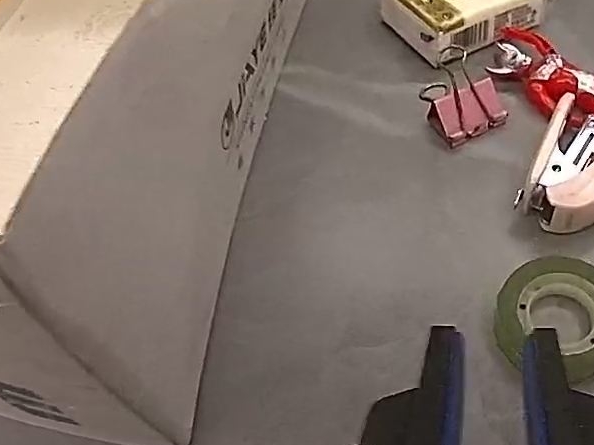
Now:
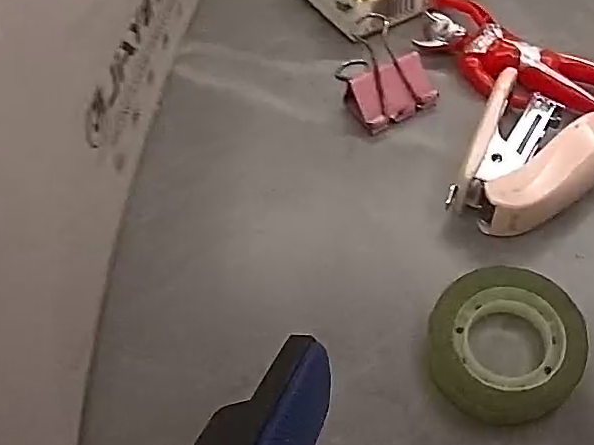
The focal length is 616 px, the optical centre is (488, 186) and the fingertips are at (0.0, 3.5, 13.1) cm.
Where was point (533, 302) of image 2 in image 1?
[583, 285]
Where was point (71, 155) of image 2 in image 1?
[207, 155]
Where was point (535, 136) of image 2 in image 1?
[589, 150]
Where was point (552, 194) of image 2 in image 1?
out of view
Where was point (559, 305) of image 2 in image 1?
out of view
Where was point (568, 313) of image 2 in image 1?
out of view
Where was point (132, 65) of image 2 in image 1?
[251, 83]
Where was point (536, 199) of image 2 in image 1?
[589, 202]
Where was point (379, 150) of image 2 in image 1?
[457, 159]
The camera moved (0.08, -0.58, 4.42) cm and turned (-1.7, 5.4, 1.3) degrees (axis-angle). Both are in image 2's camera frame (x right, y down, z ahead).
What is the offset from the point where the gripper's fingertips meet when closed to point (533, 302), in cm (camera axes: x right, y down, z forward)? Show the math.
Same point in image 1: (583, 285)
Lens distortion: small
With the camera's turn undone = (583, 285) rotated by (1.7, -5.4, -1.3) degrees = (526, 264)
Disparity in y = 264 - 302 = -38 px
Pixels from centre = 264 - 186 = 78 px
Depth = (focal length · move down - pixels from centre · move ahead) / disparity = (616 · (-0.58) - 78 · 4.42) / (-38) = (-357.28 - 344.76) / (-38) = -702.04 / (-38) = 18.5 cm
Right of the camera = (x - centre x) · depth / focal length = (533 - 488) · 18.5 / 616 = 1.4 cm
Down from the camera = (y - centre y) · depth / focal length = (302 - 186) · 18.5 / 616 = 3.5 cm
From the fingertips = (right, down, depth) - fingertips = (1.4, 3.5, 18.5) - (0.0, 3.5, 13.1) = (1.4, 0.0, 5.4) cm
Between the fingers? no
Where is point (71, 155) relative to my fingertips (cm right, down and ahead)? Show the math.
Same point in image 1: (207, 155)
Lens distortion: too large to triangulate
Estimated depth ≈ 14.2 cm
Right of the camera ≈ -11.5 cm
Down from the camera ≈ -0.8 cm
From the fingertips = (right, down, depth) - fingertips = (-11.5, -0.8, 14.2) - (0.0, 3.5, 13.1) = (-11.5, -4.3, 1.1) cm
Between the fingers? no
